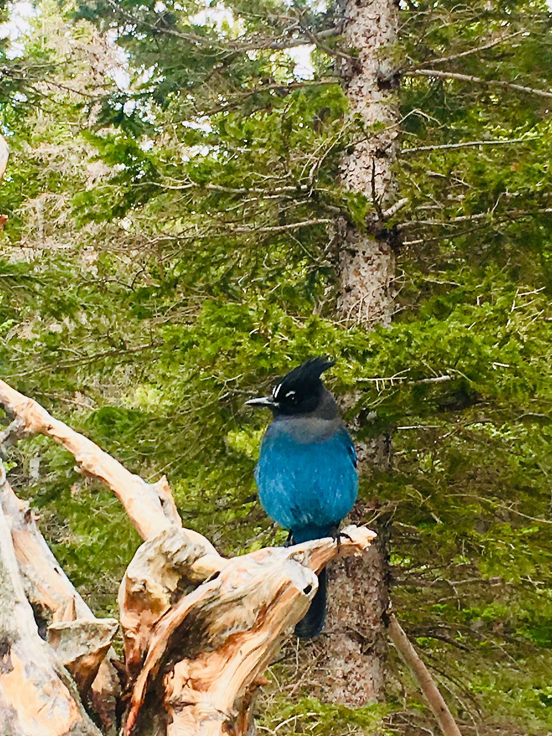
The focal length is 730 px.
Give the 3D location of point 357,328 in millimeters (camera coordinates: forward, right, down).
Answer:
(4733, 529, -257)

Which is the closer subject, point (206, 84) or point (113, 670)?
point (113, 670)

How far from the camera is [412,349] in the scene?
4103mm

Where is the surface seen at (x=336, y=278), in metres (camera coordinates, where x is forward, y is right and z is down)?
(6.79, 0.56, -0.83)

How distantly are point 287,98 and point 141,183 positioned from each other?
1.22m

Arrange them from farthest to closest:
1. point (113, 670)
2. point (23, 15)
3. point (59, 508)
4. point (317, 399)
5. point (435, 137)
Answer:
point (23, 15) > point (435, 137) > point (59, 508) > point (317, 399) > point (113, 670)

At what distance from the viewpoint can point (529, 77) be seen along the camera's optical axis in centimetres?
620

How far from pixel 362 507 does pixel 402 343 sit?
1.82 metres

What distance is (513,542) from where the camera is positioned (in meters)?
4.26

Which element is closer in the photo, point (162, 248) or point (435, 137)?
point (162, 248)

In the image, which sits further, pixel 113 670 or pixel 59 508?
pixel 59 508

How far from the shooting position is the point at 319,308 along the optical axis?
20.4ft

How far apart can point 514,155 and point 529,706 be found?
4636 millimetres

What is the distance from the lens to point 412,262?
6.70m

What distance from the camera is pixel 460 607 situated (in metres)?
6.60

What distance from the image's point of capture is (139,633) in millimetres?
2668

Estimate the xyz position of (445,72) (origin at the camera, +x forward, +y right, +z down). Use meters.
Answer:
(6.43, 1.49, -2.60)

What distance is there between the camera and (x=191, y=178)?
505cm

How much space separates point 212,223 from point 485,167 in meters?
2.12

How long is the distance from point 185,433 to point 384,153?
2.87 m

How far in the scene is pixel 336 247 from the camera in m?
6.47

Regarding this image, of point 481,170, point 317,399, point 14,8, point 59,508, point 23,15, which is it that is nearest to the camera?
point 317,399

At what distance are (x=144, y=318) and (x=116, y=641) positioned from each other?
242 centimetres
